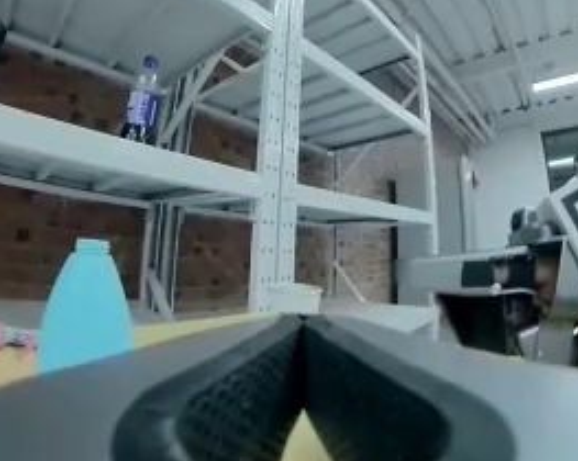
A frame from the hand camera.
Distance, the spot at pixel (x=67, y=209) to the spot at pixel (x=214, y=73)? Report lengths in m.
Answer:
about 0.87 m
Answer this for the image: the spot at pixel (x=214, y=73) closer to the camera than the spot at pixel (x=308, y=229)? Yes or no?
Answer:
yes
How far back from the lens is the spot at pixel (x=548, y=47)? Report lengths in m.
Answer:
about 2.48 m
Tell me how far into the scene the spot at pixel (x=95, y=185) sits, measured from the camera. Report lengths in m.
Answer:
about 0.92 m
How far from the camera would you say the spot at pixel (x=154, y=229) is? Report lengths in m.
Answer:
about 1.11 m
What's the as-the-crow-flies distance from the spot at pixel (x=154, y=229) to the spot at pixel (x=95, y=185)? Report lengths in m.
Answer:
about 0.26 m
Can you measure the spot at pixel (x=183, y=279) to the spot at pixel (x=548, y=47)? Report lengths in m.
Answer:
about 3.86 m
Identify the one closer to the camera: the spot at pixel (x=67, y=209) or the spot at pixel (x=183, y=279).
Answer:
the spot at pixel (x=67, y=209)
